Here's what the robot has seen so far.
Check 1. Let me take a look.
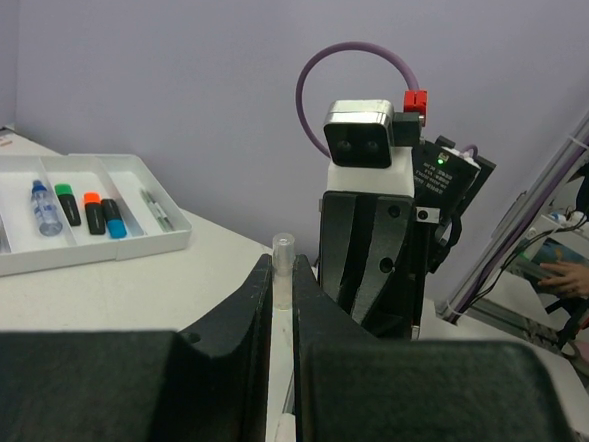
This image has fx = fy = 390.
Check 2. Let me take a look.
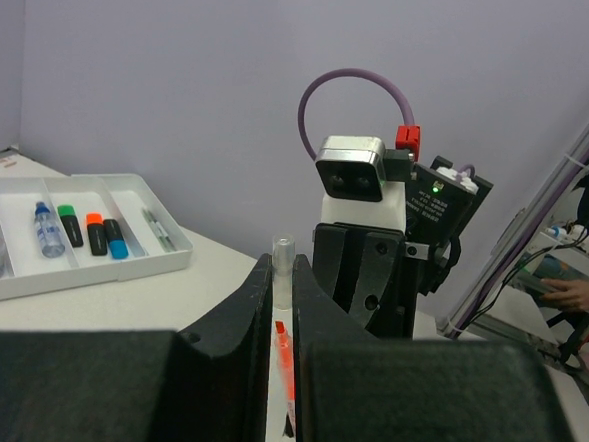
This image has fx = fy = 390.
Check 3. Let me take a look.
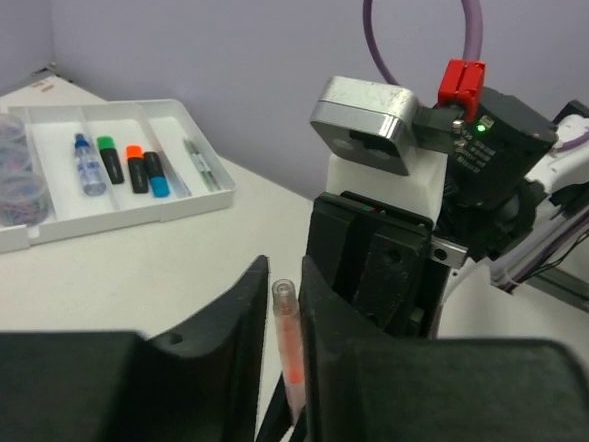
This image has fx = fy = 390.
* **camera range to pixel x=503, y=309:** 722 mm
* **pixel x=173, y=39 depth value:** 708 mm
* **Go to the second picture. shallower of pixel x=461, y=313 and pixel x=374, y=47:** Pixel x=374, y=47
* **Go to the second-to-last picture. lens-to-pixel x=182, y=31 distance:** 706 mm
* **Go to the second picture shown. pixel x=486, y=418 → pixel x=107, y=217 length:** 815 mm
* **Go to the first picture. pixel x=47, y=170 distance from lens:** 737 mm
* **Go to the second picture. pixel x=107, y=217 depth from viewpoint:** 754 mm
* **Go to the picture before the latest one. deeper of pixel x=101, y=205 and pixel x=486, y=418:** Pixel x=101, y=205
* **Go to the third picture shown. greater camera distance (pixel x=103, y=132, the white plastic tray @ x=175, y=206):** Pixel x=103, y=132
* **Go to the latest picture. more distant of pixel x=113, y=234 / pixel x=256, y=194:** Pixel x=256, y=194
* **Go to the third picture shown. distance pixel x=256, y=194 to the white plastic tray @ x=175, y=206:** 169 mm
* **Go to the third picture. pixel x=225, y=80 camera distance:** 723 mm
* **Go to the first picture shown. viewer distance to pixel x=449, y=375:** 34 mm
